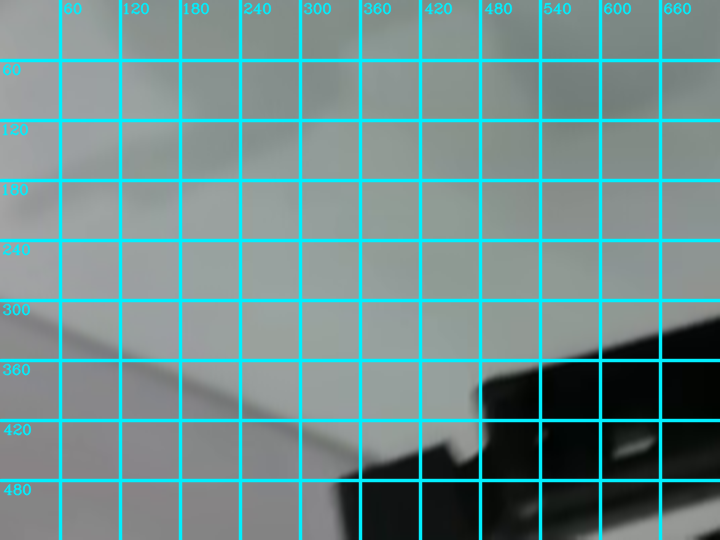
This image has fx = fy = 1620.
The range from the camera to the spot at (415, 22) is 40.2 cm.
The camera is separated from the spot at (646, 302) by 50.9 cm.
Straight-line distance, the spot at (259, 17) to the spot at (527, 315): 15.3 cm.
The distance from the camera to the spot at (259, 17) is 39.0 cm.
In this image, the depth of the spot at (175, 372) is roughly 47.9 cm.
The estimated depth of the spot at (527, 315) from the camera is 49.9 cm.
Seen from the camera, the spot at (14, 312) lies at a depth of 44.1 cm.
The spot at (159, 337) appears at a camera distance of 46.7 cm.
